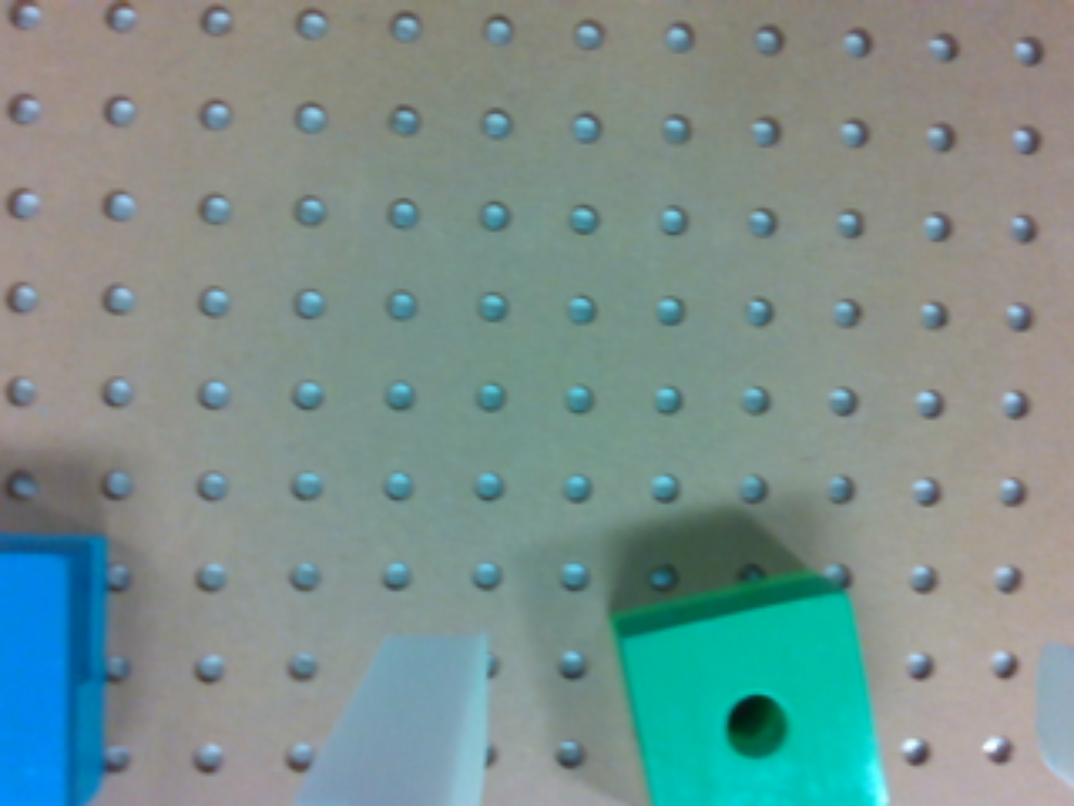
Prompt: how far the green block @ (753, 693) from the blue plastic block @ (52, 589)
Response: approx 177 millimetres

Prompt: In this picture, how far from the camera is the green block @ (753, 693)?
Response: I'd say 266 millimetres.

